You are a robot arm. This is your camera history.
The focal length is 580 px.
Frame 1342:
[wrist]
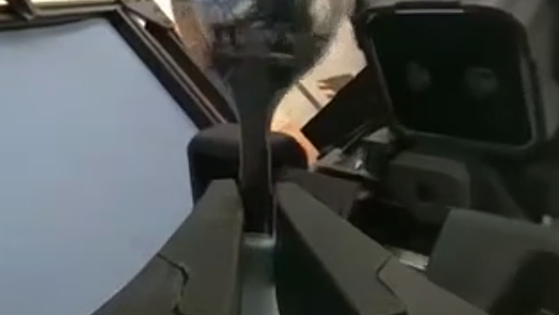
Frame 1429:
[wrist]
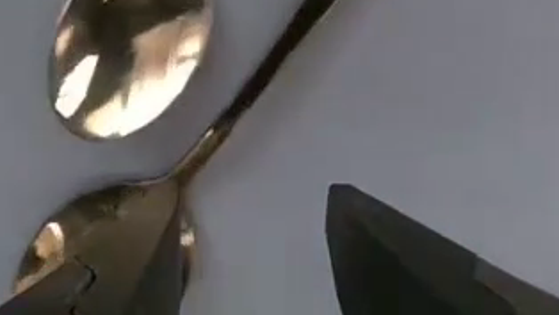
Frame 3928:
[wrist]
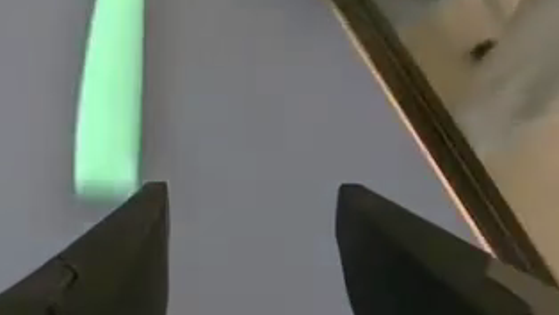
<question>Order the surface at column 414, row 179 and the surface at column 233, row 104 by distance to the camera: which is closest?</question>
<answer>The surface at column 233, row 104.</answer>
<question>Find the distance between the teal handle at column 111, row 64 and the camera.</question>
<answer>About 17.6 cm.</answer>
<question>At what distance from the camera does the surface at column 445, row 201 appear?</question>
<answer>About 23.7 cm.</answer>
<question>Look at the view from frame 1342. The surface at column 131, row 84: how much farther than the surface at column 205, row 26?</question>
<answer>About 50.1 cm.</answer>
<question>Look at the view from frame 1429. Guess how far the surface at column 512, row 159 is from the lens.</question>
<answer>About 14.5 cm.</answer>
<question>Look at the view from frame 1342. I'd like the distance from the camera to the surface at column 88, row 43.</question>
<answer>About 59.2 cm.</answer>
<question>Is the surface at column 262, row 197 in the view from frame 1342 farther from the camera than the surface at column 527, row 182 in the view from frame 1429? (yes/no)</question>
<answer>No.</answer>
